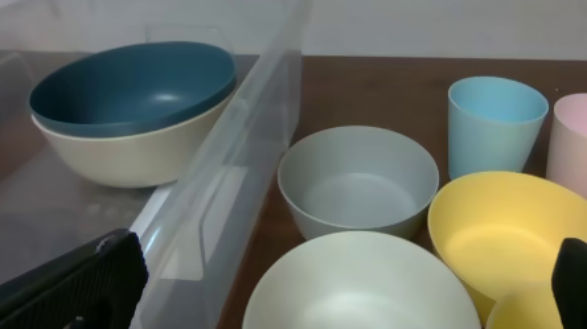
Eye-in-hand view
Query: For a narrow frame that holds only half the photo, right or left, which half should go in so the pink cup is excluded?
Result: left
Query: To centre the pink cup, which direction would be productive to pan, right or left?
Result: right
